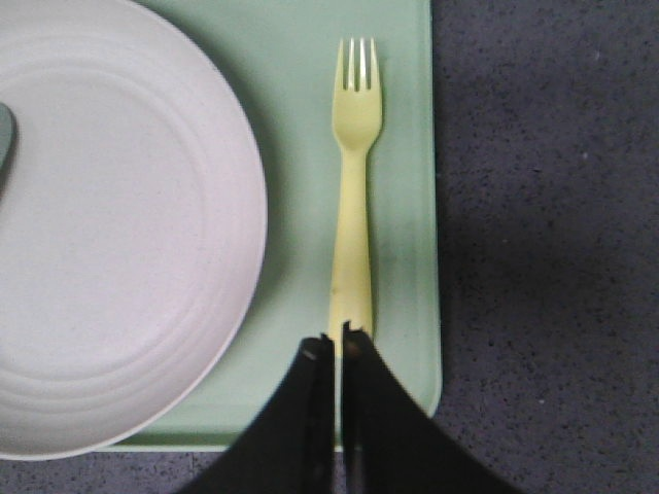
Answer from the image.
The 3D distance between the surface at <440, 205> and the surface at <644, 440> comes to six inches.
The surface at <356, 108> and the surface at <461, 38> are three inches apart.
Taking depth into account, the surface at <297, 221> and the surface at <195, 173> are two inches apart.
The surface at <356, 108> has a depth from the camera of ten inches.
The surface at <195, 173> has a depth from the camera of ten inches.
